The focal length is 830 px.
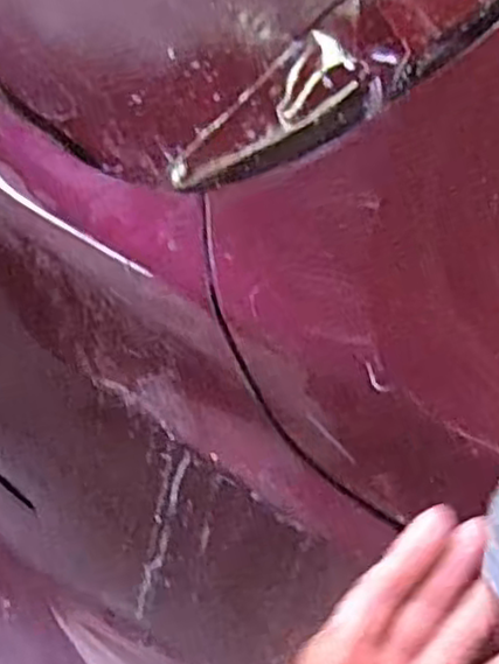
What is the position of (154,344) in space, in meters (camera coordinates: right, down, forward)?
(-0.069, 0.010, 0.596)

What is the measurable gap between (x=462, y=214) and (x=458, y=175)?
36 mm

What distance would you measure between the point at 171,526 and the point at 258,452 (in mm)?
120

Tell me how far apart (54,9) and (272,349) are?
0.964ft

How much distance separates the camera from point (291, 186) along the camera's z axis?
2.025 ft

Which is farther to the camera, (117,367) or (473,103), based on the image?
(473,103)

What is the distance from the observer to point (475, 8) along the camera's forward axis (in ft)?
2.610

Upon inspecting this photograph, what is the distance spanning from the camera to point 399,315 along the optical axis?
58.7 centimetres

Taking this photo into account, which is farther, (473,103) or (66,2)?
(473,103)

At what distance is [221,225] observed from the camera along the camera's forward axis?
1.924 feet

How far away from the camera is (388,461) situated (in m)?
0.568

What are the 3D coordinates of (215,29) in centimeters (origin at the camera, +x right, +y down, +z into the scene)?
(-2.7, -23.6, 66.1)

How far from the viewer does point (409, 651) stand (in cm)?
41.4

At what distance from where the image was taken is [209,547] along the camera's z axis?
0.652 meters

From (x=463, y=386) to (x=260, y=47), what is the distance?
319 millimetres

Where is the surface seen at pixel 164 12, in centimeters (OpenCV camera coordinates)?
(-6.6, -24.4, 64.3)

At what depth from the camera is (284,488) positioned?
0.599m

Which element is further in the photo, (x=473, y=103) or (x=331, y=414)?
(x=473, y=103)

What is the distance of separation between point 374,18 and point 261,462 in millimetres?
395

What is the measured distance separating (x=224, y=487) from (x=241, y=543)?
0.053 m

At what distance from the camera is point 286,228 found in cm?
60.0
